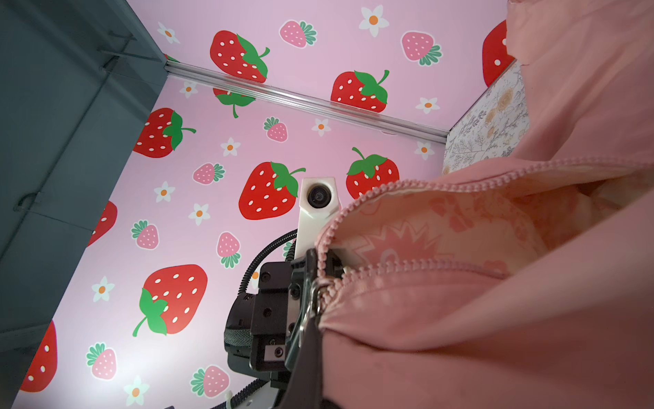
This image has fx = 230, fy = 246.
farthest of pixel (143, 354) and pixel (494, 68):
pixel (143, 354)
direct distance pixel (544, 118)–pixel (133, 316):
951 millimeters
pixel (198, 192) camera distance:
722 millimeters
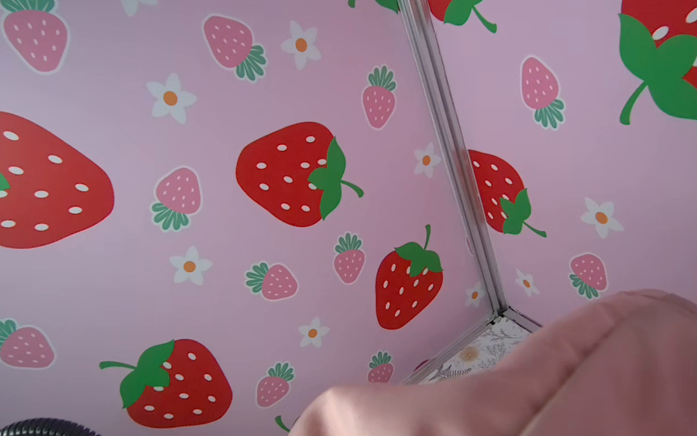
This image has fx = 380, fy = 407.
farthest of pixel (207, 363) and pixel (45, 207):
pixel (207, 363)
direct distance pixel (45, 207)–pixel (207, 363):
337 millimeters
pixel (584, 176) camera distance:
547 millimeters
